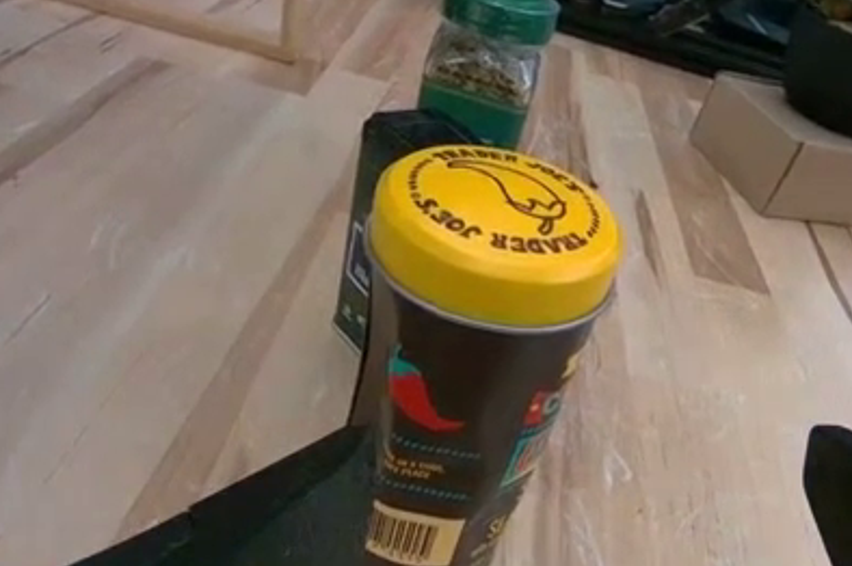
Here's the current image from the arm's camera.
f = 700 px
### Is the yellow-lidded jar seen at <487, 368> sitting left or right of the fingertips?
Left, I think.

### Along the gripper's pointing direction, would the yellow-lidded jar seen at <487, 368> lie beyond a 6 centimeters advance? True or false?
false

